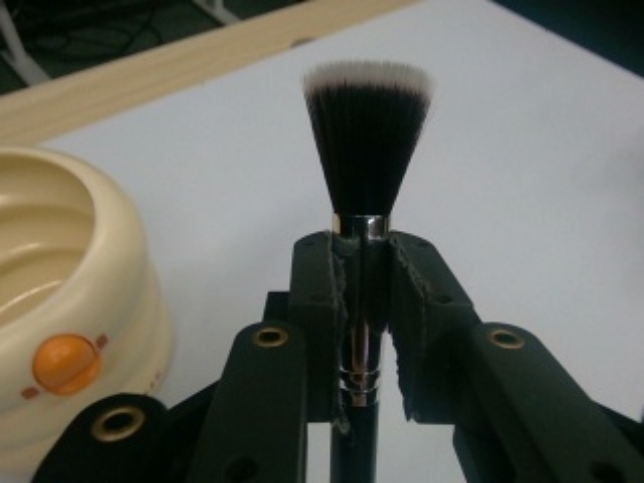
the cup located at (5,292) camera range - 208 millimetres
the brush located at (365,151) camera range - 88 millimetres
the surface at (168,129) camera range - 313 millimetres
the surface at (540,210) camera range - 321 millimetres
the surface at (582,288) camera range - 282 millimetres
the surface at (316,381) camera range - 79 millimetres
